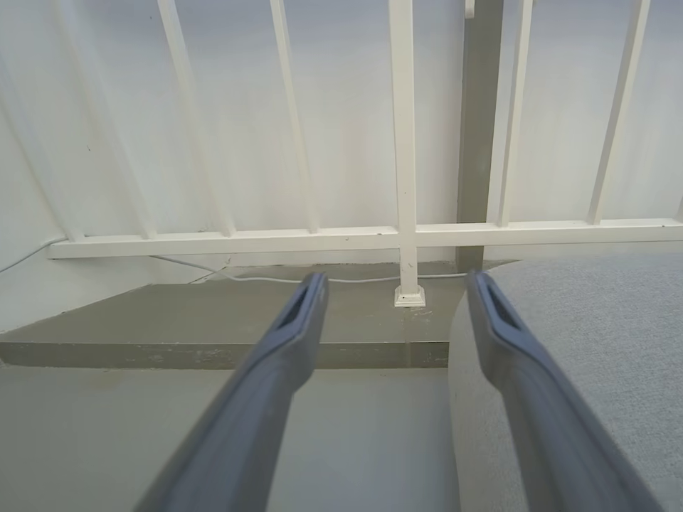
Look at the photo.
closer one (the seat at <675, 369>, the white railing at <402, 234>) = seat
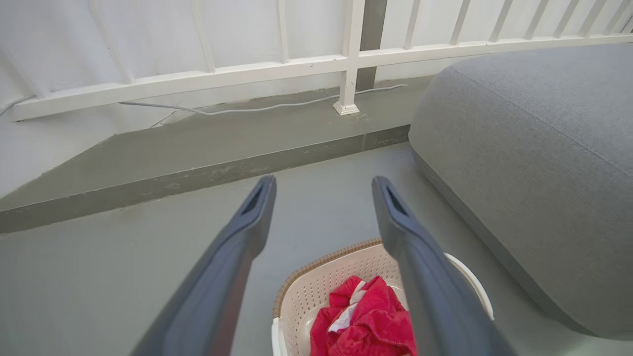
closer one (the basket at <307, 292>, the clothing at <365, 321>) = clothing
